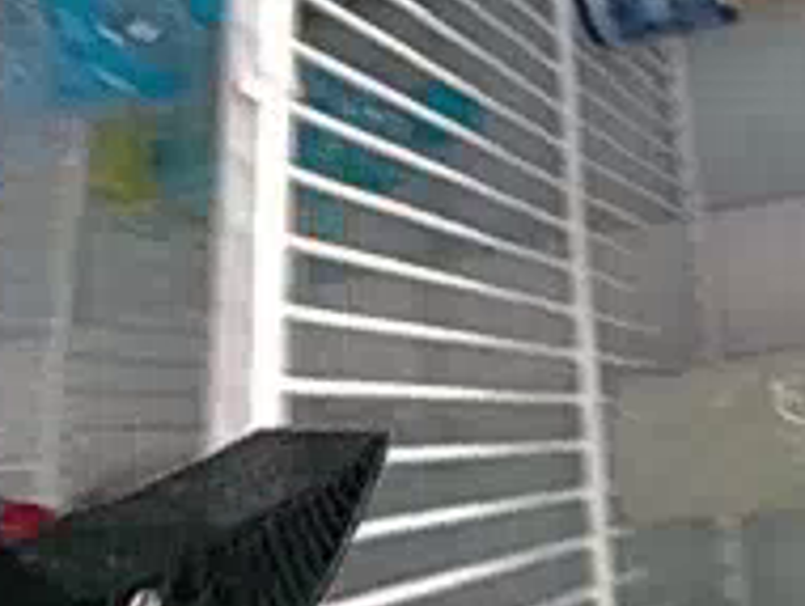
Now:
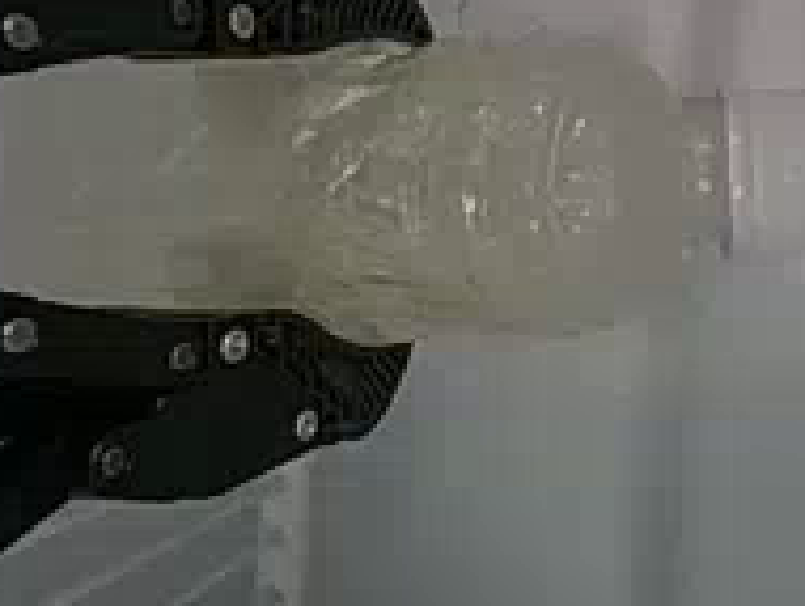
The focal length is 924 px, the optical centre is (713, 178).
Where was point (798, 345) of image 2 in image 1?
out of view
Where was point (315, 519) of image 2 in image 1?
out of view
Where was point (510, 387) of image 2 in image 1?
out of view
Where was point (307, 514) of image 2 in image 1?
out of view
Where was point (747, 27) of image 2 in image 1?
out of view
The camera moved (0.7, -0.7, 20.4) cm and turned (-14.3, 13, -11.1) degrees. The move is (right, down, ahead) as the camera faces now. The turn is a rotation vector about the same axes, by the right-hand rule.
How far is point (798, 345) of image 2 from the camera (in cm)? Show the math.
In image 1: out of view, so can't triangulate
Estimated depth ≈ 30.3 cm
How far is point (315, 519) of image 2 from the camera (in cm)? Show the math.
In image 1: out of view, so can't triangulate
Estimated depth ≈ 30.5 cm
